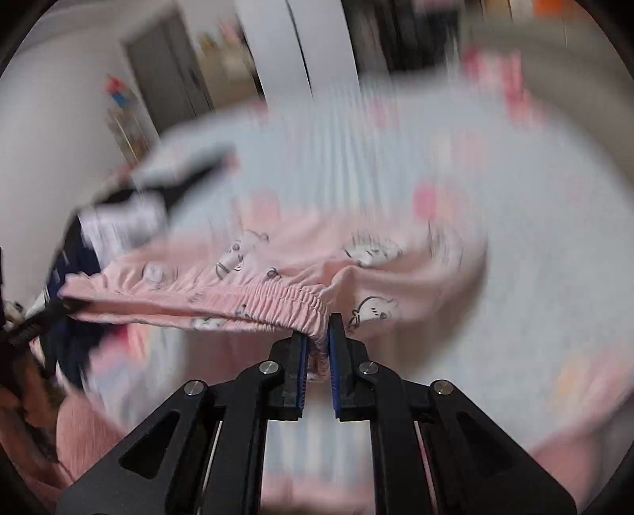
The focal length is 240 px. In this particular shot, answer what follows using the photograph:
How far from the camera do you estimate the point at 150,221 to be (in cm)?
46.9

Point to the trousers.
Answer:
(277, 273)

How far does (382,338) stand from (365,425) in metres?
0.095

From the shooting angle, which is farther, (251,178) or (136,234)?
(251,178)

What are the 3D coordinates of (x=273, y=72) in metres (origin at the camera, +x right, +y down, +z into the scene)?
(-0.333, -1.496, 1.536)

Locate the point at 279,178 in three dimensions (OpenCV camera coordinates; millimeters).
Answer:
(-83, -188, 557)

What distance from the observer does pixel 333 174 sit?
51.4cm

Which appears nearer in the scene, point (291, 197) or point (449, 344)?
point (449, 344)

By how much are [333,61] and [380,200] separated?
1755 millimetres

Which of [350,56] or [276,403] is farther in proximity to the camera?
[350,56]

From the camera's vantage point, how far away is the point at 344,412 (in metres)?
0.065

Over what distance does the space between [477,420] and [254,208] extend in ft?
1.623

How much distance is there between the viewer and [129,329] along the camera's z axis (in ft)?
1.074

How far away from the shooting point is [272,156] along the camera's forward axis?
26.06 inches

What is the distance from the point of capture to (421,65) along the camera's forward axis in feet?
4.518

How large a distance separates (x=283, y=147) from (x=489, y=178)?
578 millimetres

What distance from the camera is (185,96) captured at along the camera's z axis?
204.4 centimetres

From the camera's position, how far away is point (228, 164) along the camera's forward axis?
2.304ft
